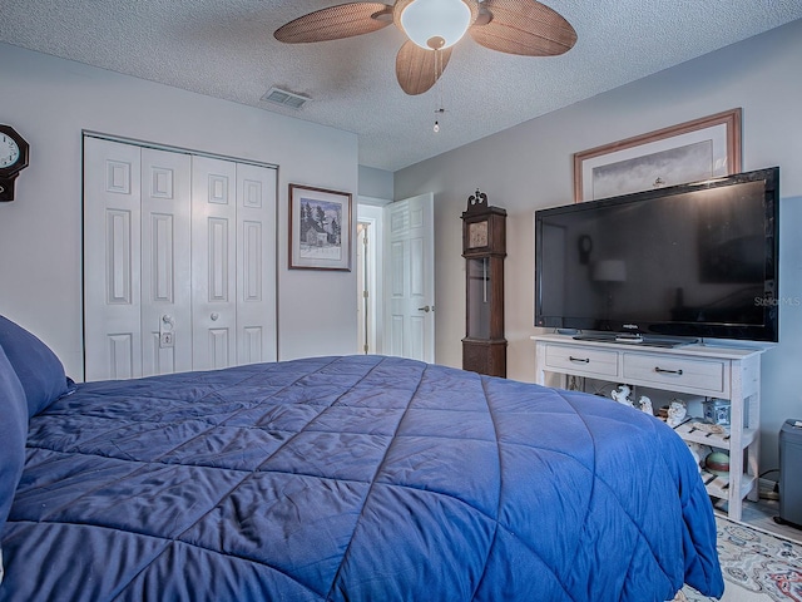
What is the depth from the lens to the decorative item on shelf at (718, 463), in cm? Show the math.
Opposite edges: (704, 461), (729, 461)
Real size across the view: about 13.1 cm
Apparent size = 729 - 704 = 25 px
Focal length: about 430 px
Depth = focal length * real size / apparent size = 430 * 13.1 / 25 = 225.3 cm
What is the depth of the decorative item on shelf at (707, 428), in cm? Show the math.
Opposite edges: (692, 425), (726, 431)
Real size across the view: about 18.6 cm
Apparent size = sqrt((726 - 692)^2 + (431 - 425)^2) = 35 px
Depth = focal length * real size / apparent size = 430 * 18.6 / 35 = 228.5 cm
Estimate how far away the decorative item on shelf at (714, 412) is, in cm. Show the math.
Opposite edges: (703, 411), (730, 411)
Real size across the view: about 15.0 cm
Apparent size = 730 - 703 = 27 px
Depth = focal length * real size / apparent size = 430 * 15.0 / 27 = 238.9 cm
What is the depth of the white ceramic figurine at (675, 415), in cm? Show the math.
Opposite edges: (675, 400), (675, 427)
Real size across the view: about 15.4 cm
Apparent size = 427 - 400 = 27 px
Depth = focal length * real size / apparent size = 430 * 15.4 / 27 = 245.3 cm
